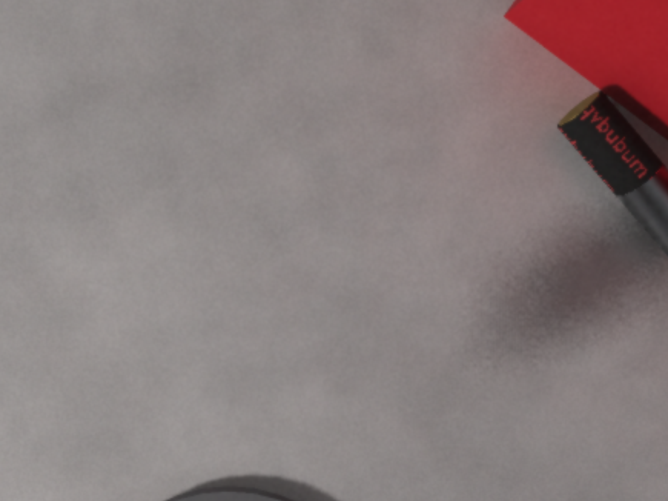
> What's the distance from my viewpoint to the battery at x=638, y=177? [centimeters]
19.7 cm.
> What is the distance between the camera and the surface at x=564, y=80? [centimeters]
20.8 cm.
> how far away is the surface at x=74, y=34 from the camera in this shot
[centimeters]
19.8 cm.
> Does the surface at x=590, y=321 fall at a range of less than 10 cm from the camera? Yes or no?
No.
